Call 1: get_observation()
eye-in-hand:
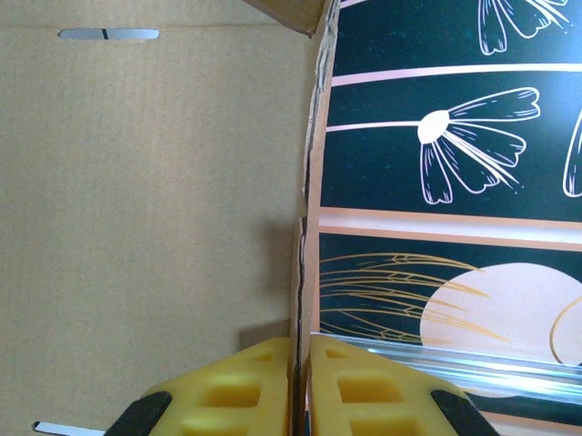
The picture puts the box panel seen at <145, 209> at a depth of 12.9 cm.
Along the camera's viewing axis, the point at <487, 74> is 37.6 cm out.
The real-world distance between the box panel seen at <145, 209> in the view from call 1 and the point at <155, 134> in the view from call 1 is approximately 2.7 cm.
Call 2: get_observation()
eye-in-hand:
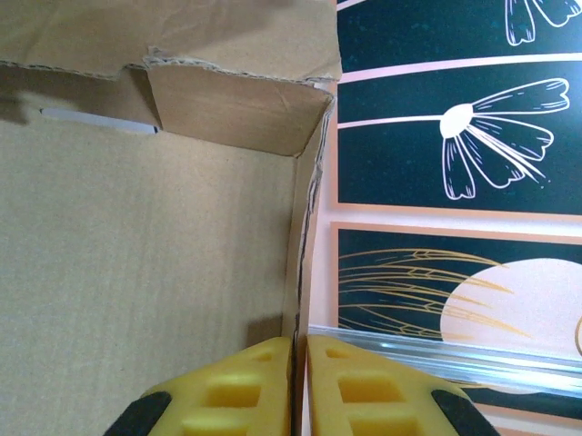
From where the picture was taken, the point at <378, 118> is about 42.4 cm away.
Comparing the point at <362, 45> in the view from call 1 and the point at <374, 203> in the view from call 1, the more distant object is the point at <374, 203> in the view from call 1.
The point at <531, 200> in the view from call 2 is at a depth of 43.4 cm.
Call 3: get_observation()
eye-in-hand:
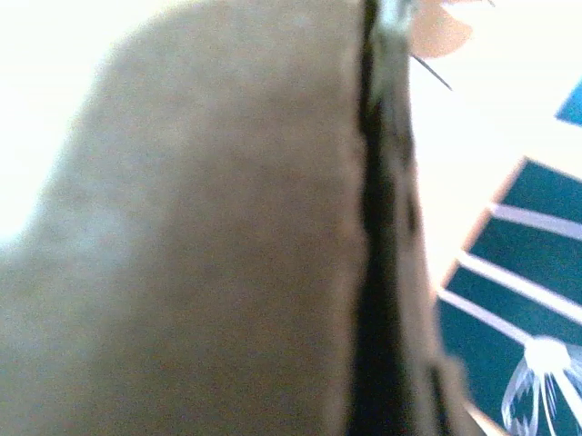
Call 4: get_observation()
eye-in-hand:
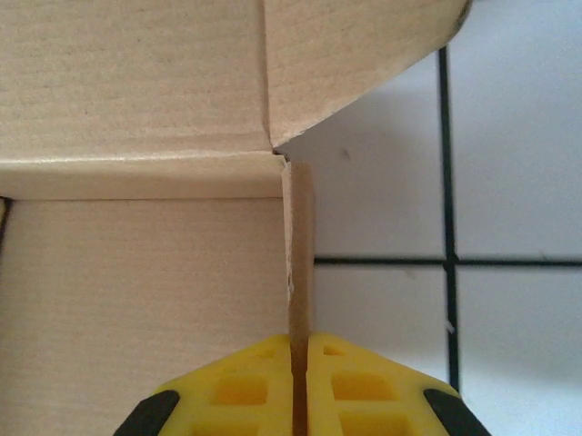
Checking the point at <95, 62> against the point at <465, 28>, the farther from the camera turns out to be the point at <465, 28>.
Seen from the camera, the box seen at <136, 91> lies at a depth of 9.1 cm.
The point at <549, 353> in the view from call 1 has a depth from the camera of 55.2 cm.
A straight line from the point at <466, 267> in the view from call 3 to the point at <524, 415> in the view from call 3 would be 18.5 cm long.
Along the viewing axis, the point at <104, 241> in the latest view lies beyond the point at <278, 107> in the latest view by 6.8 cm.
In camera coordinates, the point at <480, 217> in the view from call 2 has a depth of 46.1 cm.
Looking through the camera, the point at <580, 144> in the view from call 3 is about 38.6 cm away.
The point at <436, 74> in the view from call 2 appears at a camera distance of 38.4 cm.
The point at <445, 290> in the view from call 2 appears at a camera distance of 53.7 cm.
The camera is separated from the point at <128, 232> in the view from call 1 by 12.9 cm.
